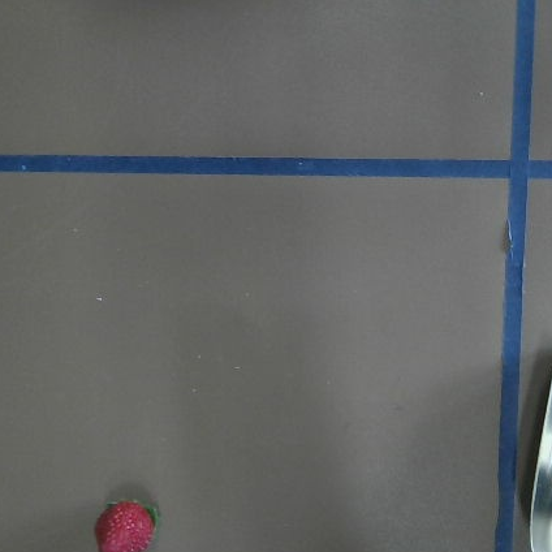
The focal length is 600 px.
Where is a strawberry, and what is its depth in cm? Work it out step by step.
Position in the image: (124, 530)
Opposite edges: (95, 529), (154, 529)
Apparent size = 154 − 95 = 59 px
Actual size ≈ 3.2 cm
Distance = focal length × actual size ÷ apparent size = 600 × 3.2 ÷ 59 = 32.5 cm
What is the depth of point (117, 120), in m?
0.349
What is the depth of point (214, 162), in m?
0.346
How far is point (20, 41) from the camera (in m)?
0.351
